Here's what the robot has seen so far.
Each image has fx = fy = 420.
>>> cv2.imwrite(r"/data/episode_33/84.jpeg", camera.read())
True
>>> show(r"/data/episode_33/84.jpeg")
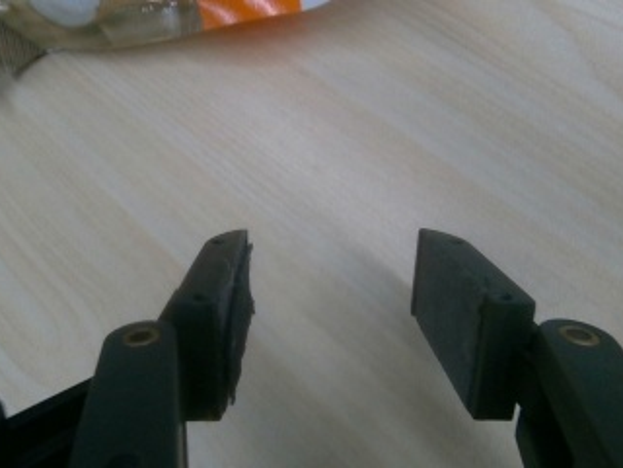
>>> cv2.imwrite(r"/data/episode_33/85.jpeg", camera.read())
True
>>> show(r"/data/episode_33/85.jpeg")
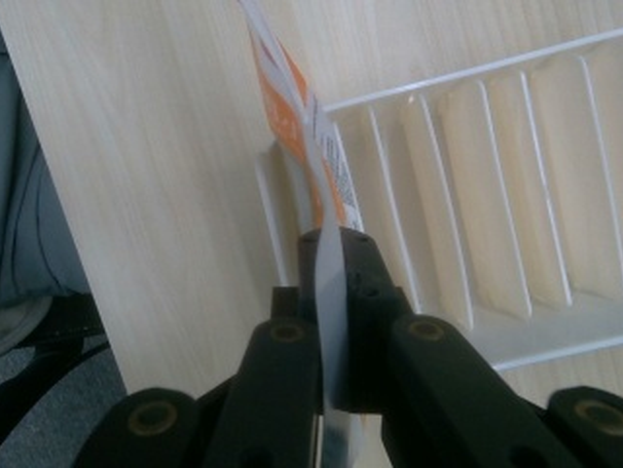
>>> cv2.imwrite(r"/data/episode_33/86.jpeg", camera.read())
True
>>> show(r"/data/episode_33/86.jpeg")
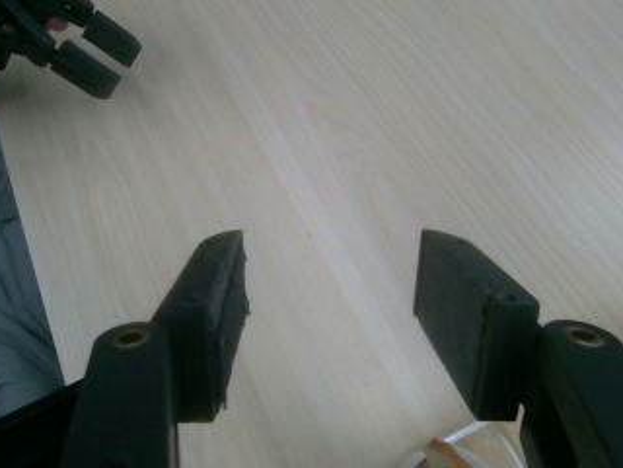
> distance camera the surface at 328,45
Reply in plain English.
The surface at 328,45 sits 38.6 cm from the camera.
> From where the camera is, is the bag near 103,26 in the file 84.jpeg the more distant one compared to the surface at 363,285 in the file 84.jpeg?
yep
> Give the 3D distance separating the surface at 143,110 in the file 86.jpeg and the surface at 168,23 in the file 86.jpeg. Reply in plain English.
The Euclidean distance from the surface at 143,110 in the file 86.jpeg to the surface at 168,23 in the file 86.jpeg measures 9.9 cm.
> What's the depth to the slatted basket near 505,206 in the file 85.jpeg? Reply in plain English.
Judging by eye, the slatted basket near 505,206 in the file 85.jpeg is 24.0 cm from the camera.
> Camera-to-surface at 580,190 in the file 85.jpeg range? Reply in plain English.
Looking through the camera, the surface at 580,190 in the file 85.jpeg is about 24.3 cm away.
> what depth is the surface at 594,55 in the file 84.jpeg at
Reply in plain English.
The surface at 594,55 in the file 84.jpeg is at a depth of 14.5 cm.
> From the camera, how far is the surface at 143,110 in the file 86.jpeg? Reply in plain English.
The camera is separated from the surface at 143,110 in the file 86.jpeg by 35.0 cm.
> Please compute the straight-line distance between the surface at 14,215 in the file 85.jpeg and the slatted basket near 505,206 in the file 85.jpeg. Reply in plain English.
A string stretched from the surface at 14,215 in the file 85.jpeg to the slatted basket near 505,206 in the file 85.jpeg would measure 37.8 cm.
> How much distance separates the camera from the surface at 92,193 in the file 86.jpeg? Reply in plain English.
The camera sees the surface at 92,193 in the file 86.jpeg at a depth of 31.8 cm.
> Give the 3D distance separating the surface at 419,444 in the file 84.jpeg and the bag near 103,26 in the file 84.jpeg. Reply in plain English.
The real-world distance between the surface at 419,444 in the file 84.jpeg and the bag near 103,26 in the file 84.jpeg is approximately 18.3 cm.
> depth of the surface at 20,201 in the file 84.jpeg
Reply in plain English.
The surface at 20,201 in the file 84.jpeg appears at a camera distance of 15.6 cm.
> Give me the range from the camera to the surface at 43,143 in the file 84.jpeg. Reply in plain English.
The estimated depth of the surface at 43,143 in the file 84.jpeg from the camera is 16.2 cm.
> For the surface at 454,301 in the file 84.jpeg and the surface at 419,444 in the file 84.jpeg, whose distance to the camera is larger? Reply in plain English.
Between the surface at 454,301 in the file 84.jpeg and the surface at 419,444 in the file 84.jpeg, the greater distance from the camera belongs to the surface at 419,444 in the file 84.jpeg.
